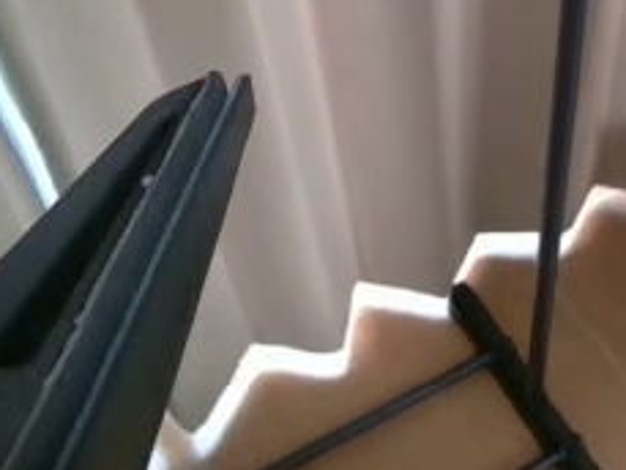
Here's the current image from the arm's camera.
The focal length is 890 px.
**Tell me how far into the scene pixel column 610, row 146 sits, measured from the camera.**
It's 4.2 feet away.

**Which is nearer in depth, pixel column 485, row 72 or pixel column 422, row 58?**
Pretty sure it's pixel column 422, row 58.

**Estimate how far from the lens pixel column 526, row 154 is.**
Depth: 4.0 feet.

